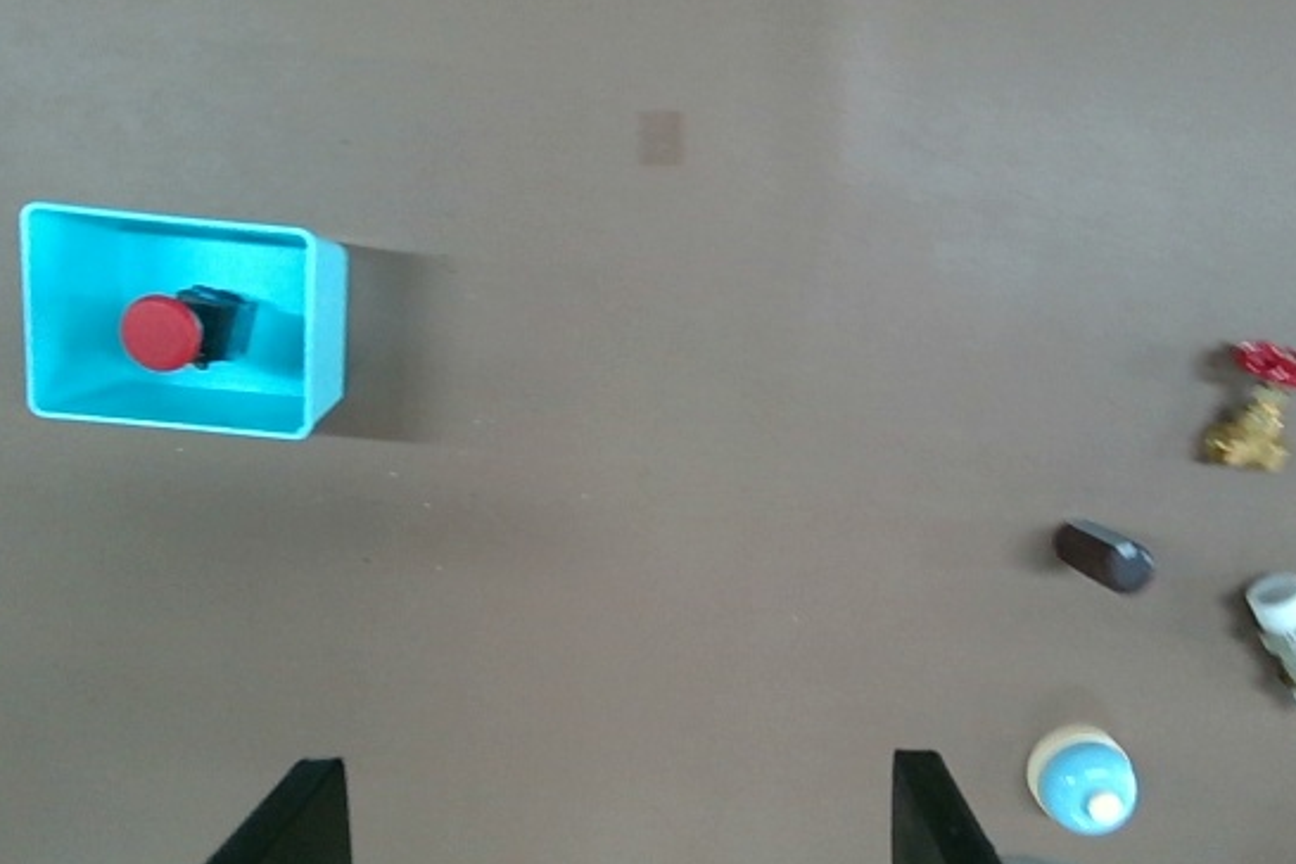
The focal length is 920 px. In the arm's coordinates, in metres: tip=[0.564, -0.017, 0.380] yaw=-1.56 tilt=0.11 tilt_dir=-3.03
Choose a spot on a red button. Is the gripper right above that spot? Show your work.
Red button: at (160, 333)
Going straight down, the gripper lands at: (659, 401)
Error right in the image ≈ -0.246 m
Error up in the image ≈ 0.053 m
Image right, in the arm's axes = (cos(yaw), sin(yaw)) = (cos(-1.56), sin(-1.56)) = (0.011, -1.000)
Image up, in the arm's axes = (-sin(yaw), cos(yaw)) = (1.000, 0.011)
Move = error right · image right + error up · image up = -0.246 · (0.011, -1.000) + 0.053 · (1.000, 0.011) = (0.050, 0.247) m
Goal = tip + move = (0.564, -0.017) + (0.050, 0.247) = (0.614, 0.230) m
Length of the move = √(0.050² + 0.247²) = 0.252 m
Lined up (within 0.02 m)? 0.252 ≥ 0.02, so no
